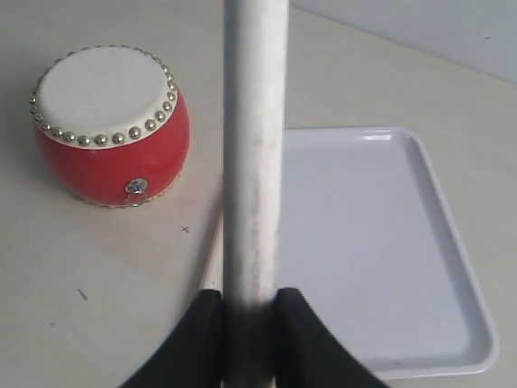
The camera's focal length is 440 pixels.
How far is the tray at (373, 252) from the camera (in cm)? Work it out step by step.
Physical span ≈ 26.1 cm
Opposite edges: (315, 129), (415, 376)
Span in the image = √((415 - 315)² + (376 - 129)²) = 266 px
Depth = focal length × physical span / span in the image = 440 × 26.1 / 266 = 43.2 cm
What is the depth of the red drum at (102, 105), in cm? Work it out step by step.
Physical span ≈ 14.5 cm
Opposite edges: (77, 52), (148, 199)
Span in the image = √((148 - 77)² + (199 - 52)²) = 163 px
Depth = focal length × physical span / span in the image = 440 × 14.5 / 163 = 39.1 cm
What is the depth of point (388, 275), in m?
0.399
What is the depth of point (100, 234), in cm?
41.6
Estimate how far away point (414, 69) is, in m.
0.559
